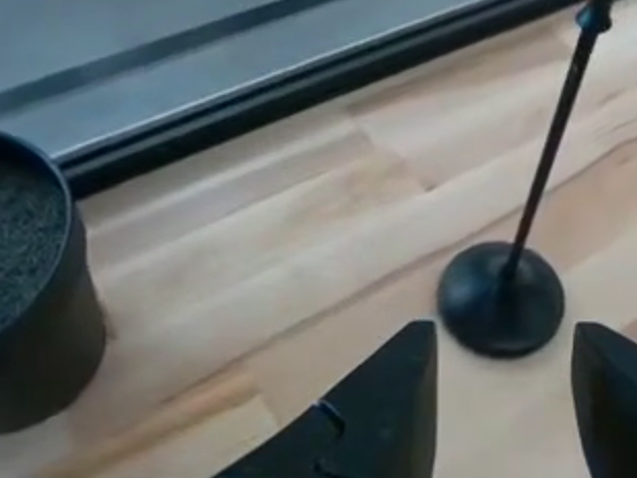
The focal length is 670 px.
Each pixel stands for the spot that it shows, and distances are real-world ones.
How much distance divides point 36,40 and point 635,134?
1688mm

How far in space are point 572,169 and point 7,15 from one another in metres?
1.789

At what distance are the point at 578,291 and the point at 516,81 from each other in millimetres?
168

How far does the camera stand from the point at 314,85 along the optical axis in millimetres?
438

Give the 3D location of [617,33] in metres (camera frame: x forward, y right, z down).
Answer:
(0.468, 0.223, -0.155)

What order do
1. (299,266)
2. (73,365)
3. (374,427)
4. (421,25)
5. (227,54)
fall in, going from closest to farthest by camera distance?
(374,427)
(73,365)
(299,266)
(421,25)
(227,54)

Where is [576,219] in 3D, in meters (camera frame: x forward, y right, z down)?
(0.380, 0.154, -0.012)

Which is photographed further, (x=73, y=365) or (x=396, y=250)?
(x=396, y=250)

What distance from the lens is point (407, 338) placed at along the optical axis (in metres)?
0.097

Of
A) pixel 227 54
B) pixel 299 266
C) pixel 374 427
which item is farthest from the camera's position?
pixel 227 54

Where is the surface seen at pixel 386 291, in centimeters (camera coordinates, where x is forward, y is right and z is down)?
(36.5, 3.8, 2.9)

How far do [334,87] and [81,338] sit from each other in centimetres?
22.3

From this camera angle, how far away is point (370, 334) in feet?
1.154

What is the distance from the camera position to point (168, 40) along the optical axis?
175.1cm

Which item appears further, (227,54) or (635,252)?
(227,54)

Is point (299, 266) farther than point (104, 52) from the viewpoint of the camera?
No

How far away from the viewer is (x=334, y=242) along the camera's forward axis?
38.6cm

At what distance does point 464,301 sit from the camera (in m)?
0.340

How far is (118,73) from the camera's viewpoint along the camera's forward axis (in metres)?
1.700

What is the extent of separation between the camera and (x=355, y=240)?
1.266 feet

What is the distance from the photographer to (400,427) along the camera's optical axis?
7.0cm

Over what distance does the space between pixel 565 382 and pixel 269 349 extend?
0.153m

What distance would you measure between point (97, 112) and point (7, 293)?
1430 millimetres
